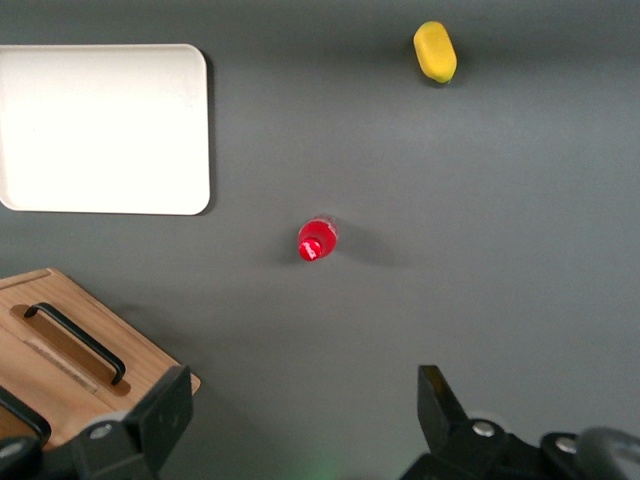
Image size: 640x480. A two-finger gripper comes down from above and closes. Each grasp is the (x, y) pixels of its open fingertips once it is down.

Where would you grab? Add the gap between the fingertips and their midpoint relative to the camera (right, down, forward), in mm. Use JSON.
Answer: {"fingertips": [[408, 65], [456, 46]], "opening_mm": 74, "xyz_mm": [161, -277, 574]}

